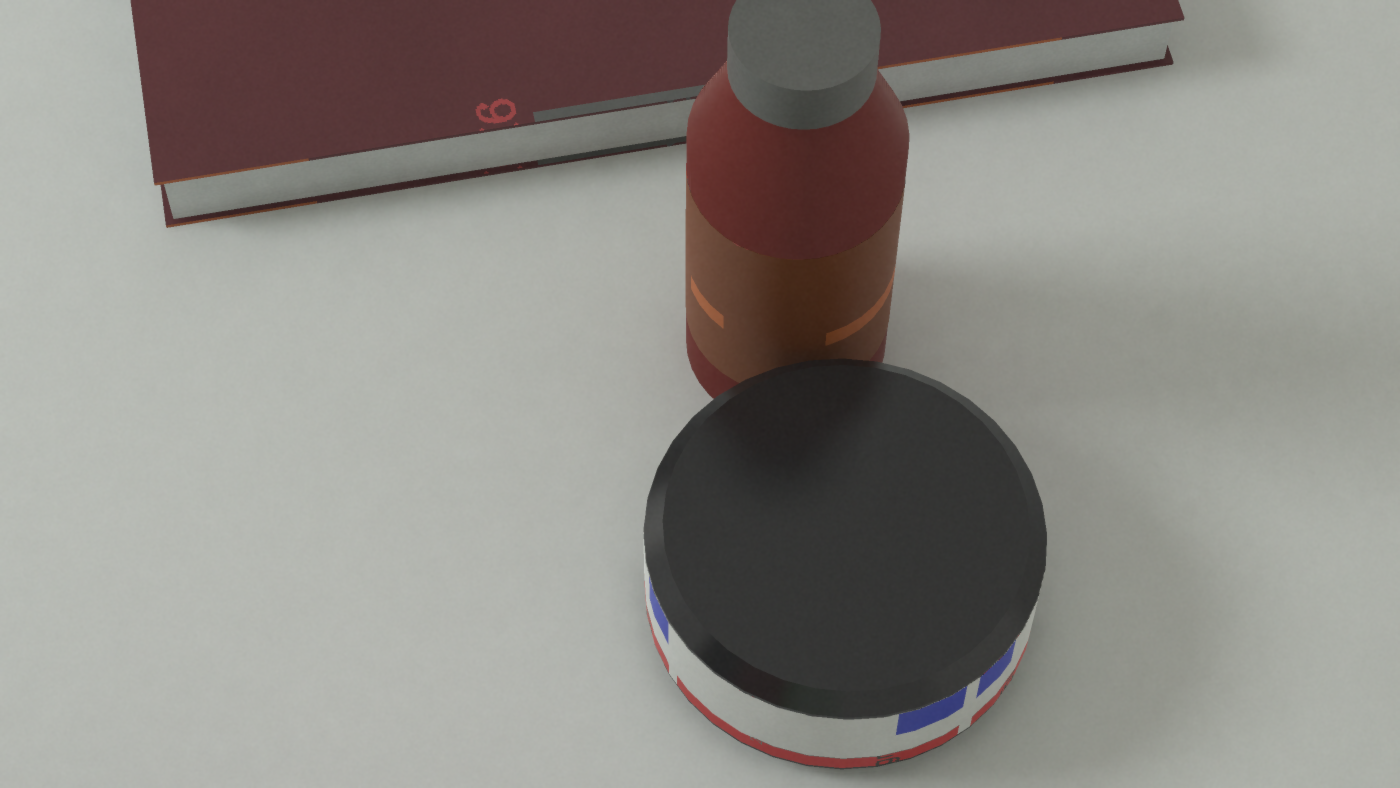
the spot at <621, 215> distance to camera = 68.5 centimetres
the bottle at <792, 193> observed depth = 58.0 centimetres
range to the can at <842, 562> = 60.0 centimetres
closest between the spot at <285, 95> and the spot at <895, 128> = the spot at <895, 128>
depth of the spot at <896, 83> = 69.4 centimetres
the spot at <1307, 74> observed depth = 70.7 centimetres
the spot at <250, 684> distance to camera = 62.3 centimetres
sensor-to-spot at <772, 681> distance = 58.7 centimetres
